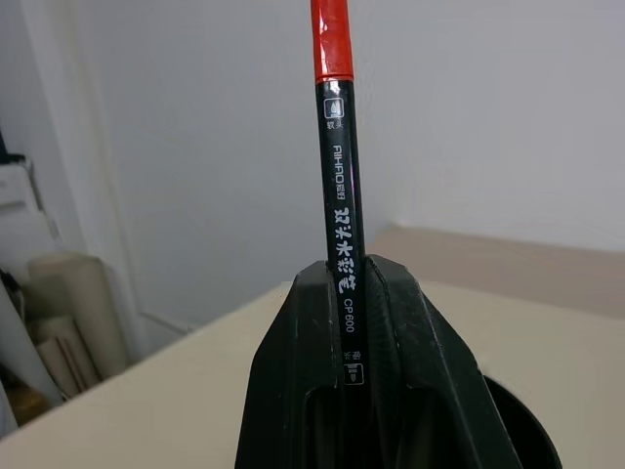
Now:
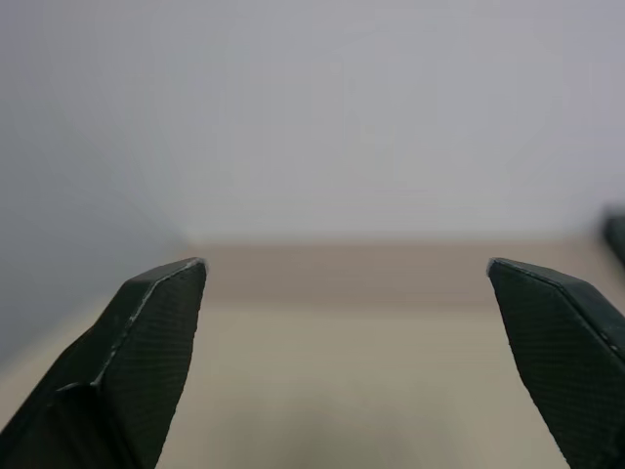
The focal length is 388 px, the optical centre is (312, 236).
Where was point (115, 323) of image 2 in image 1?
on the gripper
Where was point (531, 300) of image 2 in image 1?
on the gripper
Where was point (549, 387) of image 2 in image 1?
on the gripper
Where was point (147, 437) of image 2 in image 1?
on the gripper
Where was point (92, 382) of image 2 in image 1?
on the gripper
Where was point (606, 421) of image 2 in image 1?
on the gripper
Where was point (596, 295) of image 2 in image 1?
on the gripper
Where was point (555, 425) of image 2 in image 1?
on the gripper
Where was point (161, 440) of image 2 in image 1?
on the gripper
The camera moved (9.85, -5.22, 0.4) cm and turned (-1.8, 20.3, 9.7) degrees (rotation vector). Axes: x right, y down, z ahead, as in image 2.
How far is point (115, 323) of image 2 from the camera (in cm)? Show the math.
Match in image 1: it moves with the camera, so can't triangulate
Estimated depth ≈ 6.3 cm
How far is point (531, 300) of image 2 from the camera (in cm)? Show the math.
Match in image 1: it moves with the camera, so can't triangulate
Estimated depth ≈ 8.1 cm
